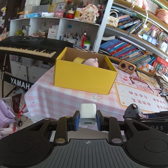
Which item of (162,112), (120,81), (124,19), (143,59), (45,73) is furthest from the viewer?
(143,59)

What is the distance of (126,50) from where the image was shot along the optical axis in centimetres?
86.8

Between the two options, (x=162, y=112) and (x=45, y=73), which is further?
(x=45, y=73)

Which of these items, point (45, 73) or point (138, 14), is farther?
point (138, 14)

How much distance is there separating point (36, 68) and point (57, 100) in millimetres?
908

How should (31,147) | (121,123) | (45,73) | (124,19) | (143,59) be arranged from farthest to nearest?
(143,59)
(124,19)
(45,73)
(121,123)
(31,147)

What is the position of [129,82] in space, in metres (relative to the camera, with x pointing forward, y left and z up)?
(0.615, -0.315, 0.018)

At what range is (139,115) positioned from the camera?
0.560 feet

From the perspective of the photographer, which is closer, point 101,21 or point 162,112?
point 162,112

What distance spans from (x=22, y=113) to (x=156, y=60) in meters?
1.597

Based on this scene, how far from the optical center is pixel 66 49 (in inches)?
20.22

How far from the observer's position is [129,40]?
78.1cm

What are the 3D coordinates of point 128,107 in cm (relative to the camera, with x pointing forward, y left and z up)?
(20.7, -10.7, -5.5)

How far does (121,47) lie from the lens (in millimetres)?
861

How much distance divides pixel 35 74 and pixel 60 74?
0.982 metres

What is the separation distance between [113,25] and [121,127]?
869 millimetres

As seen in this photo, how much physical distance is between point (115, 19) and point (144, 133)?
90.1 centimetres

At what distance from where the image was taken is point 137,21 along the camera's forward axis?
65.9cm

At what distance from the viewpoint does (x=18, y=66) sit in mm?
1134

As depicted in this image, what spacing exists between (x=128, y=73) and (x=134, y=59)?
28.2cm

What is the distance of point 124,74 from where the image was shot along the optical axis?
712 mm

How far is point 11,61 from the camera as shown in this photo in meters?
1.122

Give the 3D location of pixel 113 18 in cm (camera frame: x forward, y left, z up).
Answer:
(67.7, -24.8, 58.2)
